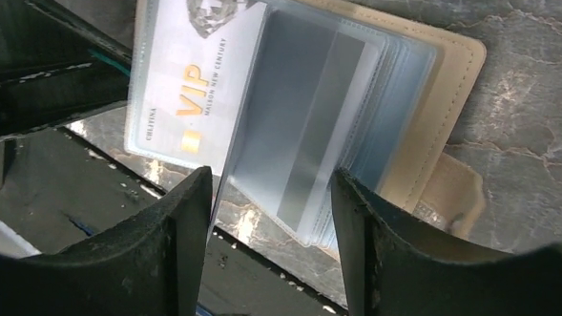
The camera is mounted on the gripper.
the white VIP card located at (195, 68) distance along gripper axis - 5.4 centimeters
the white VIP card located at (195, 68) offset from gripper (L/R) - 3.5 centimeters left
